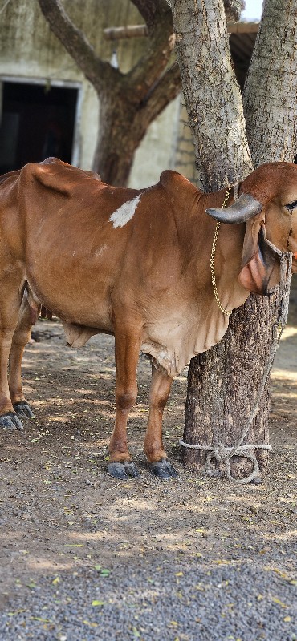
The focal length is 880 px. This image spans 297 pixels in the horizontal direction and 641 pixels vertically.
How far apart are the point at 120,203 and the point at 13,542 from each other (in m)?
1.99

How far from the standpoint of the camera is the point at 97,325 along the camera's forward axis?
5.00 metres

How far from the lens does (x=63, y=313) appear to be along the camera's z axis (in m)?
5.14

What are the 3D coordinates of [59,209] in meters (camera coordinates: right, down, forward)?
(-0.52, -0.66, 5.18)

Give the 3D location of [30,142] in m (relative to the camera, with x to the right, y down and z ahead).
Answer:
(-2.50, -3.80, 18.70)

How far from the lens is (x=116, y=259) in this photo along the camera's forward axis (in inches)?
188

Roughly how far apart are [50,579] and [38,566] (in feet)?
0.46

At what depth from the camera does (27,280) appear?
540cm

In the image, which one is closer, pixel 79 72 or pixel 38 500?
pixel 38 500

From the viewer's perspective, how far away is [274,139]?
4867 millimetres

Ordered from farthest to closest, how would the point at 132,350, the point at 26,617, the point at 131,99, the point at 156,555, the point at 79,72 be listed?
the point at 79,72
the point at 131,99
the point at 132,350
the point at 156,555
the point at 26,617

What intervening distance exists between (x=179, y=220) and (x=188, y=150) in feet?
30.2

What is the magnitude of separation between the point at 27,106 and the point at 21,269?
1416 centimetres

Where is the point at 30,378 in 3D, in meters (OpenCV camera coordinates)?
(-0.94, 0.46, 7.02)

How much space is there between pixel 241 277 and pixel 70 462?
1515 mm

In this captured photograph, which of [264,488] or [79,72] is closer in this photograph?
[264,488]

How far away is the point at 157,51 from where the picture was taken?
10.2 meters

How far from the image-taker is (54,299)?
16.9ft

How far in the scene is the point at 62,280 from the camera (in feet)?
16.6

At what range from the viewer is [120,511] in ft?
14.2

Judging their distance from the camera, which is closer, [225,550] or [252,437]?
[225,550]

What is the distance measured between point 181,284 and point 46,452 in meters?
1.33

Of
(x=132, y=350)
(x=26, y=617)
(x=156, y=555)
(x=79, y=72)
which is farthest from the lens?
(x=79, y=72)
